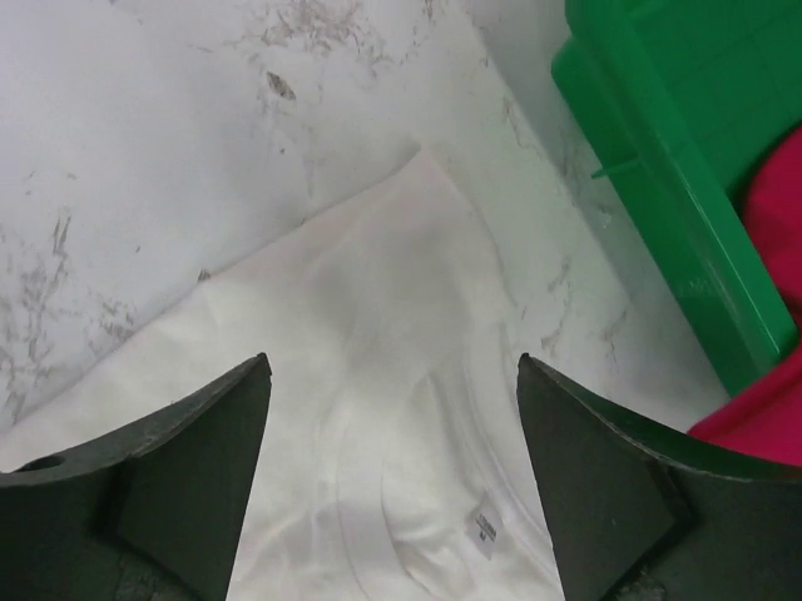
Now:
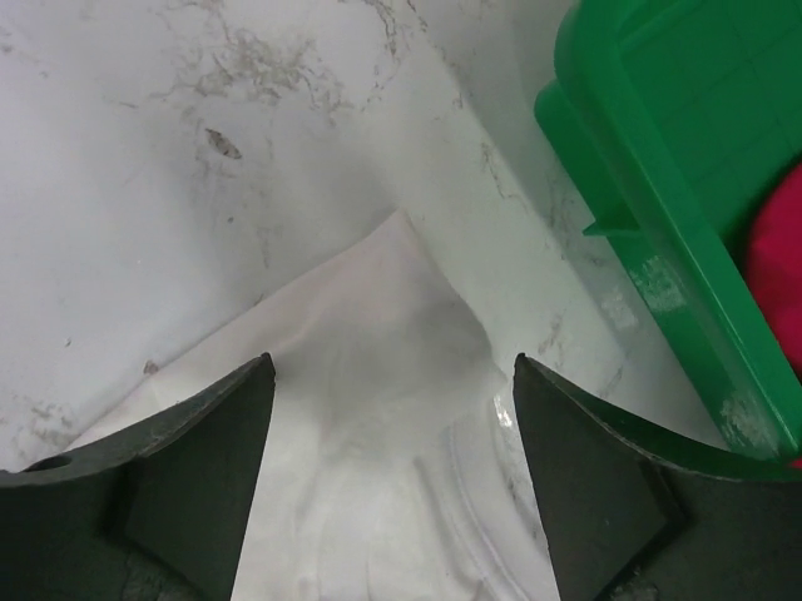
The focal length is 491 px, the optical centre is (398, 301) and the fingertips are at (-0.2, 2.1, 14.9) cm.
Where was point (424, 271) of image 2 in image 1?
[448, 205]
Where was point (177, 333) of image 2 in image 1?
[229, 246]
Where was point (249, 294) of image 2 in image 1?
[293, 217]
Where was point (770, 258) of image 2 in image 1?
[766, 209]
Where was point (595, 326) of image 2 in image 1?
[602, 269]
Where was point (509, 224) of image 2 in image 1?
[525, 170]
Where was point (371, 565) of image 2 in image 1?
[386, 475]
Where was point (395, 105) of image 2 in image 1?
[429, 61]
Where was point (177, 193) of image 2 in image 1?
[239, 125]
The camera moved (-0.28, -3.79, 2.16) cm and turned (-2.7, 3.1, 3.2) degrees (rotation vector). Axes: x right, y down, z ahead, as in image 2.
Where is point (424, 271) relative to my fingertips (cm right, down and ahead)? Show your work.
In image 1: (448, 205)
Lens distortion: small
Corrected for the turn = (448, 205) rotated by (2.7, -3.1, -3.2) degrees = (416, 179)
Disparity in y = 179 - 271 = -92 px
Pixels from centre = 179 - 301 = -122 px
Depth = (focal length * move down - pixels from centre * move ahead) / disparity = (491 * (-3.79) - (-122) * 2.16) / (-92) = (-1860.89 - (-263.52)) / (-92) = -1597.37 / (-92) = 17.4 cm
Right of the camera = (x - centre x) * depth / focal length = (424 - 398) * 17.4 / 491 = 0.9 cm
Down from the camera = (y - centre y) * depth / focal length = (271 - 301) * 17.4 / 491 = -1.1 cm
Offset = (right, down, depth) - fingertips = (0.9, -1.1, 17.4) - (-0.2, 2.1, 14.9) = (1.1, -3.2, 2.5) cm
Between the fingers? no
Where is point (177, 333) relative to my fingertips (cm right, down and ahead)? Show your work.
In image 1: (229, 246)
Lens distortion: small
Corrected for the turn = (229, 246) rotated by (2.7, -3.1, -3.2) degrees = (194, 232)
Disparity in y = 232 - 333 = -101 px
Pixels from centre = 232 - 301 = -69 px
Depth = (focal length * move down - pixels from centre * move ahead) / disparity = (491 * (-3.79) - (-69) * 2.16) / (-101) = (-1860.89 - (-149.04)) / (-101) = -1711.85 / (-101) = 16.9 cm
Right of the camera = (x - centre x) * depth / focal length = (177 - 398) * 16.9 / 491 = -7.6 cm
Down from the camera = (y - centre y) * depth / focal length = (333 - 301) * 16.9 / 491 = 1.1 cm
Offset = (right, down, depth) - fingertips = (-7.6, 1.1, 16.9) - (-0.2, 2.1, 14.9) = (-7.4, -1.0, 2.0) cm
Between the fingers? no
